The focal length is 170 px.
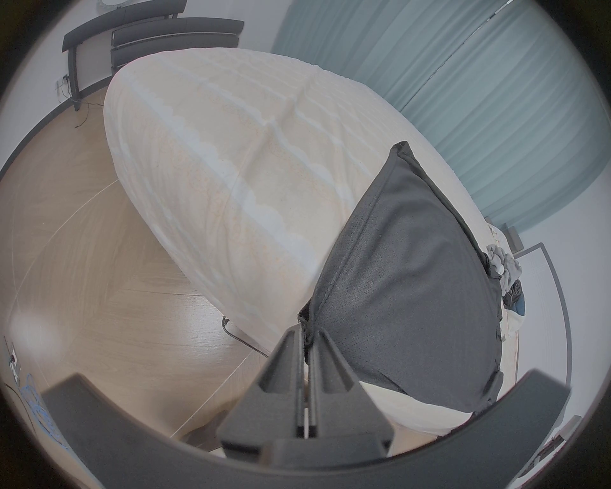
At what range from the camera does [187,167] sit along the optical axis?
104 mm

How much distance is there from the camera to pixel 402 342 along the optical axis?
0.11 m

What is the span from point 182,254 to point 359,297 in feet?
0.65

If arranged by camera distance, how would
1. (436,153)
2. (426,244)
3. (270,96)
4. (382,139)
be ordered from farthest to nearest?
(436,153) → (382,139) → (270,96) → (426,244)

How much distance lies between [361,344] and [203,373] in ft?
1.59

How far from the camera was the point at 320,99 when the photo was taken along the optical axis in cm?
24.8

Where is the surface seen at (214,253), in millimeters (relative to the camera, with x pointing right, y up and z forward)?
(-68, -6, 116)

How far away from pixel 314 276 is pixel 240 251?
5.3cm

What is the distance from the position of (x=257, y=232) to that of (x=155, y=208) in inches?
5.88

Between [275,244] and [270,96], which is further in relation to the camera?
[270,96]

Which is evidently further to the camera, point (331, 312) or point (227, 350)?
point (227, 350)

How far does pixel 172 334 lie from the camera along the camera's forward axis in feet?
1.11

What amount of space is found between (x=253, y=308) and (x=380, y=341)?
0.10 meters

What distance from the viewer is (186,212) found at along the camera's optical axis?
11.3 cm

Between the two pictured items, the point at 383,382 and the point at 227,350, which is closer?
the point at 383,382

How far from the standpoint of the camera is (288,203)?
11.8 centimetres

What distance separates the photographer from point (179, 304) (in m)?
0.38

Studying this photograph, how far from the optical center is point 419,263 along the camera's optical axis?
0.14 m

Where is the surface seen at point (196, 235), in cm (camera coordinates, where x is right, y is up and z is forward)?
(-8.7, 0.8, 12.0)

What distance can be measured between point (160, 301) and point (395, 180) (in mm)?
591

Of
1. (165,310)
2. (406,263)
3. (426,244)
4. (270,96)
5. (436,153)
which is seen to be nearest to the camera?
(406,263)

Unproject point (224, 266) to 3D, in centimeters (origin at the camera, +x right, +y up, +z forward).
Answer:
(-6.1, -1.7, 11.8)

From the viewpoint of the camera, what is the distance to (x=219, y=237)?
0.11 m
